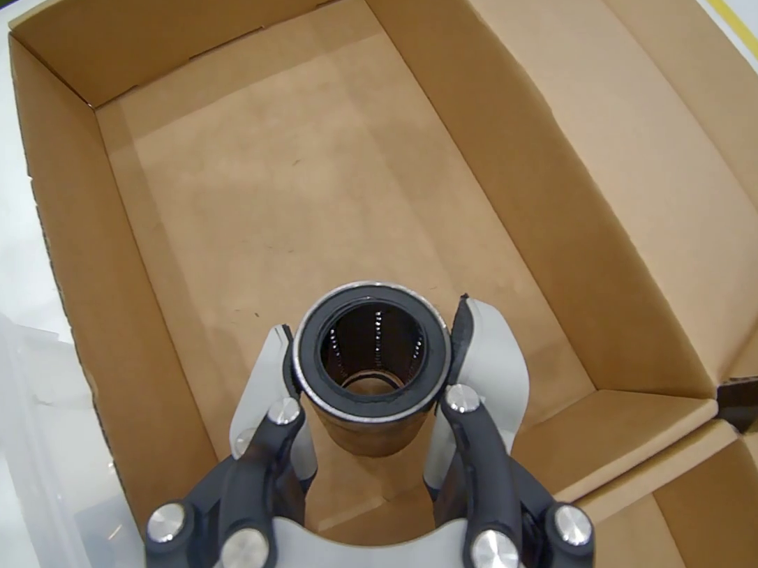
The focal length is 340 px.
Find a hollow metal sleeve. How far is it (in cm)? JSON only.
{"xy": [372, 403], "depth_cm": 10.0}
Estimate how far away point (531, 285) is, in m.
0.187
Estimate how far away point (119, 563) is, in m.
0.097
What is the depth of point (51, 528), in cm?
8.4
